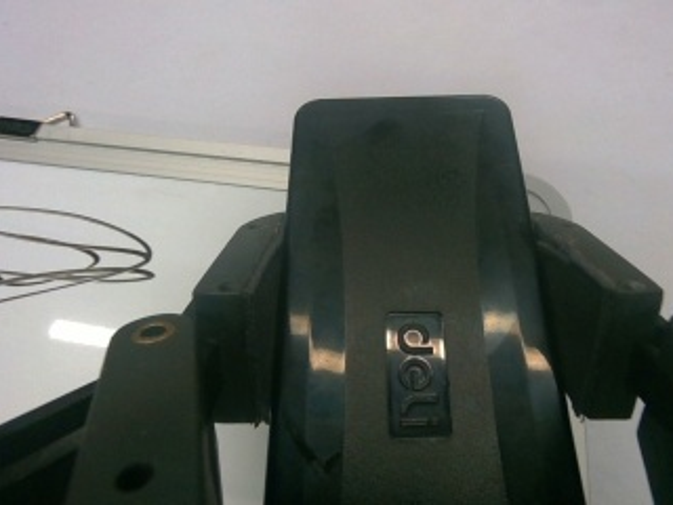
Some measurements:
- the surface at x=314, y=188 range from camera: 92 mm
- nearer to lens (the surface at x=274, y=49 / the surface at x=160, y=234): the surface at x=160, y=234
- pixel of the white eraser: white eraser not visible
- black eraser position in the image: x=406, y=306
